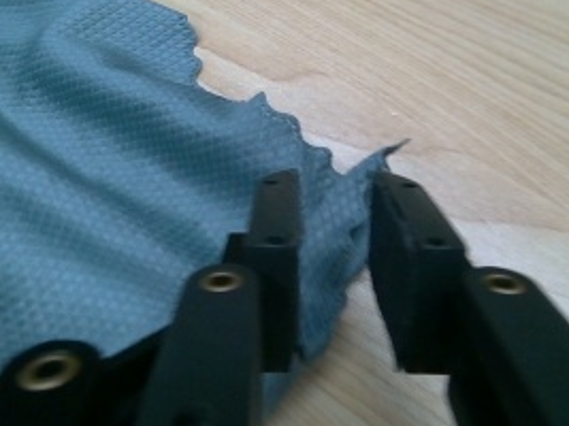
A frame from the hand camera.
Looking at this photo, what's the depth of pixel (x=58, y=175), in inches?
5.0 inches
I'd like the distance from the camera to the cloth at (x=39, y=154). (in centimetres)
13.2 centimetres
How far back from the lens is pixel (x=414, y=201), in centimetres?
8.7 centimetres
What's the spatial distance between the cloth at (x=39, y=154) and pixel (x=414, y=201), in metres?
0.106 metres
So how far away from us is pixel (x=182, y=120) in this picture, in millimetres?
125 millimetres
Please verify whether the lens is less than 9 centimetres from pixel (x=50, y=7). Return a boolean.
False
